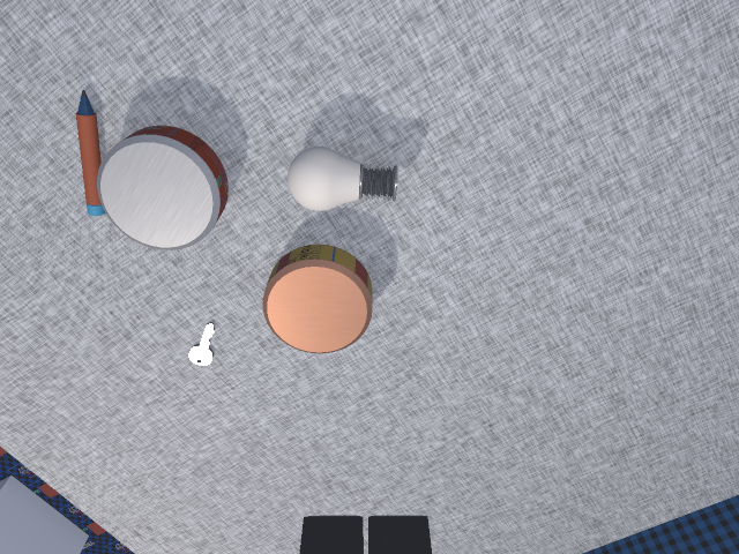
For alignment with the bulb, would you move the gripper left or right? left
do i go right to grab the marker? No.
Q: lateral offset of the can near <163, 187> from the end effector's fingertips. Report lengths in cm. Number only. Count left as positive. 13.9
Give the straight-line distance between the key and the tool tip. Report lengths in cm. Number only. 40.2
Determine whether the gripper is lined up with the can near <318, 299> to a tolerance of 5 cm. No.
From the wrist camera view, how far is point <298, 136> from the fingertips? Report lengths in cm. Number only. 33.7
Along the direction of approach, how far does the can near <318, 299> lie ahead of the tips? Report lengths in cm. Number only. 29.8
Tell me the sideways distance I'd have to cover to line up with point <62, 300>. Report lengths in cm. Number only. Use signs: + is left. 25.2
